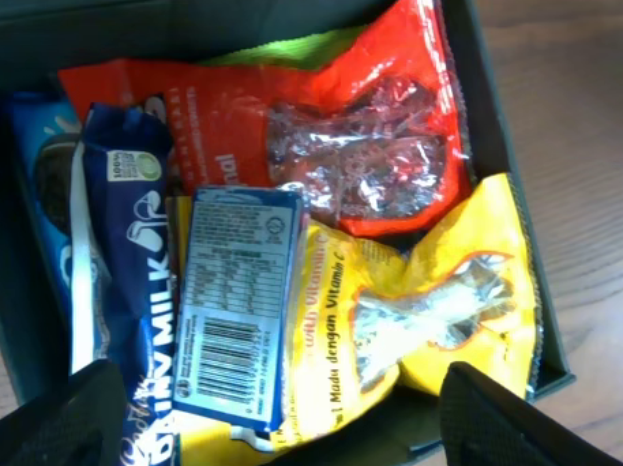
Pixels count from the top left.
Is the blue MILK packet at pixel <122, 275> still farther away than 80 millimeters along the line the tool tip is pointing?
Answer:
nope
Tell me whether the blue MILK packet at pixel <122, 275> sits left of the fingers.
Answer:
yep
